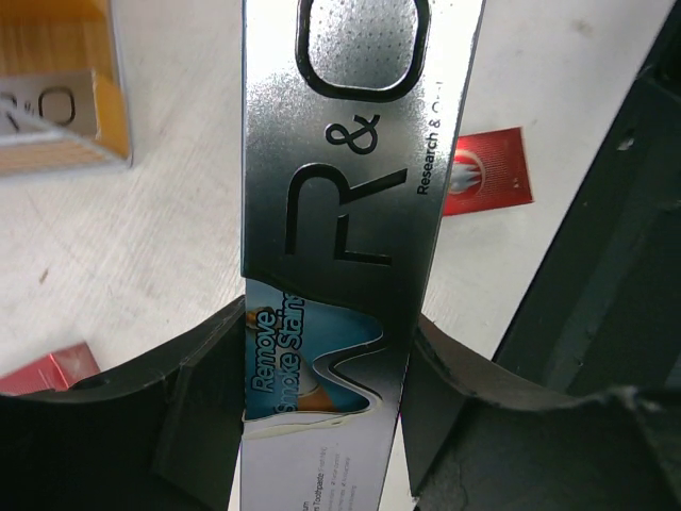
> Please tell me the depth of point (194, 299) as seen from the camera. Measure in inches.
Somewhere near 12.9 in.
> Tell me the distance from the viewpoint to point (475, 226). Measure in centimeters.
I'd say 33.4 cm.
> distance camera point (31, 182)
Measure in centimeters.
About 32.3 cm.
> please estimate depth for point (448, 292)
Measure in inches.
Depth: 13.1 in.
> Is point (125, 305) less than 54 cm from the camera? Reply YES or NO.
YES
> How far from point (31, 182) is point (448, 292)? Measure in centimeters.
Just about 33.9 cm.
